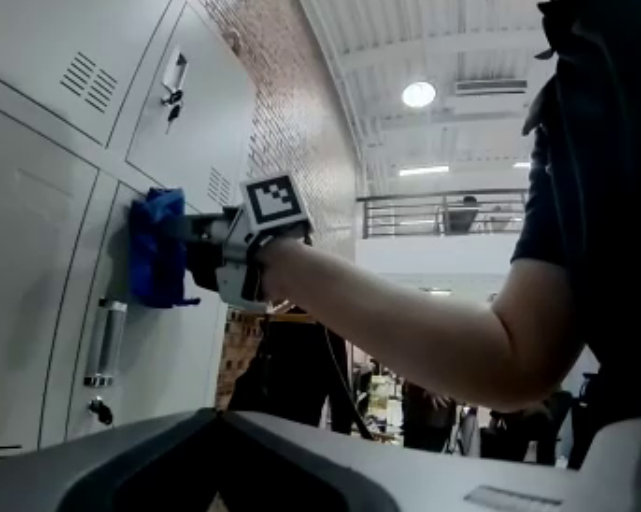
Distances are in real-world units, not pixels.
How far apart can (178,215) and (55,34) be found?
275 mm

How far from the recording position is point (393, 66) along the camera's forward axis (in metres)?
4.142

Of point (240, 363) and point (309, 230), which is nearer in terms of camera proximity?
point (309, 230)

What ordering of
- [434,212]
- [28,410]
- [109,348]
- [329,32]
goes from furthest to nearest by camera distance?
[434,212]
[329,32]
[109,348]
[28,410]

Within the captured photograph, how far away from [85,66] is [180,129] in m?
0.182

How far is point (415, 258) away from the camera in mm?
4766

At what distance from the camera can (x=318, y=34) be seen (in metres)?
3.484

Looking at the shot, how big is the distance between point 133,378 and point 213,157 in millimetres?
406

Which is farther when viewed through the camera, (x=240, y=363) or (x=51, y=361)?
(x=240, y=363)

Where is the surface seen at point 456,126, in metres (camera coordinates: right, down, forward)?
(2.411, -2.167, 4.790)

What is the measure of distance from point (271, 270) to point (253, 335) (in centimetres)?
120.9

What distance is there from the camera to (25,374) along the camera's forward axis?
0.493ft

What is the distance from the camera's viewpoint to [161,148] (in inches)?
14.02

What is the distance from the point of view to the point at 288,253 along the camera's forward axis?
316 mm

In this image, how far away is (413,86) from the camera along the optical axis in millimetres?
4404

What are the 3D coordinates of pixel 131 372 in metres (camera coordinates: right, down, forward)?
(-0.229, 0.150, 0.281)

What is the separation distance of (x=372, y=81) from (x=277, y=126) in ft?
10.517

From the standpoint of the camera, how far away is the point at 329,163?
136.65 inches

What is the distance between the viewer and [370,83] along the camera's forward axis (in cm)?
435.6

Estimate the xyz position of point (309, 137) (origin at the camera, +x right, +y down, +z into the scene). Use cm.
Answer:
(-6.6, -115.6, 273.1)

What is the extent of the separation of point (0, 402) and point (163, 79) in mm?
489

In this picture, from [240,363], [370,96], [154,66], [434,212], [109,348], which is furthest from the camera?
[434,212]
